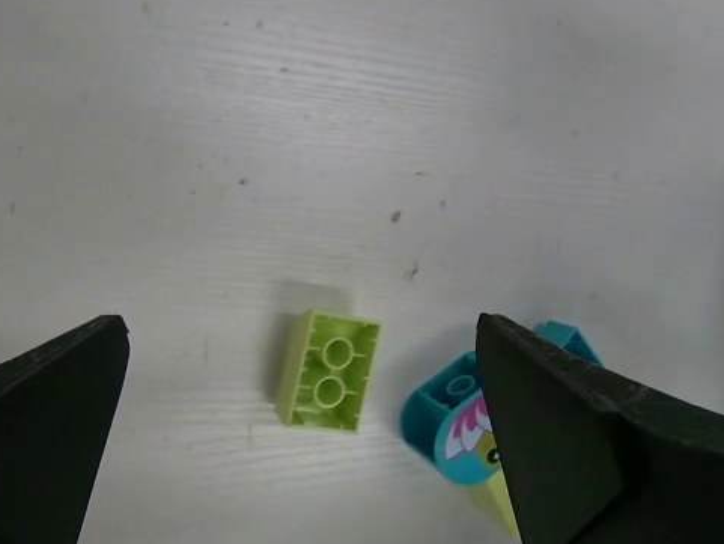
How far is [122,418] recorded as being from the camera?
0.737ft

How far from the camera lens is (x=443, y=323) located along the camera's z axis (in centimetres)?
28.1

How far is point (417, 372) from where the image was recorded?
0.912ft

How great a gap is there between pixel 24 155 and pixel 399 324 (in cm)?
16.7

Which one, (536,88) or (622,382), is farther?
(536,88)

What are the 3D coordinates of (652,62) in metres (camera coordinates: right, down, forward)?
(0.152, -0.110, 0.316)

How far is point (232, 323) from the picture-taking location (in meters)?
0.239

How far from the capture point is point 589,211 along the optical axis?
30.9 cm

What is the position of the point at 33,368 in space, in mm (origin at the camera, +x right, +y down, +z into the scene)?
(-59, 17, 102)

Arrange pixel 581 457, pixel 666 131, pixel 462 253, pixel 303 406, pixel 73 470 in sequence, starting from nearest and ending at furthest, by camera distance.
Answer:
pixel 581 457 → pixel 73 470 → pixel 303 406 → pixel 462 253 → pixel 666 131

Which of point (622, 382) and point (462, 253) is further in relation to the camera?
point (462, 253)

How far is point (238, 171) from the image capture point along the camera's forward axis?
0.763 ft

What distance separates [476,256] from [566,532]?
0.629 ft

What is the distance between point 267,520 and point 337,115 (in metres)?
0.177

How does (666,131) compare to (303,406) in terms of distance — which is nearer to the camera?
(303,406)

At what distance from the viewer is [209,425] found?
0.786ft

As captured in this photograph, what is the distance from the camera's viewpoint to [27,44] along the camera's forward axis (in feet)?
0.645

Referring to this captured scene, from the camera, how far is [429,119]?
0.871 feet

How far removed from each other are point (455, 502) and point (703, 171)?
0.228 metres

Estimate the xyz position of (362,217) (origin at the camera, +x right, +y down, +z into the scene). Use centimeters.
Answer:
(0.0, -2.4, 25.7)

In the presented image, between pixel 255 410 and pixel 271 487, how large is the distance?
36 mm

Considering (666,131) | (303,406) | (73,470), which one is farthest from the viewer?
(666,131)

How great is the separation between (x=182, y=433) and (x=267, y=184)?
10.7 centimetres
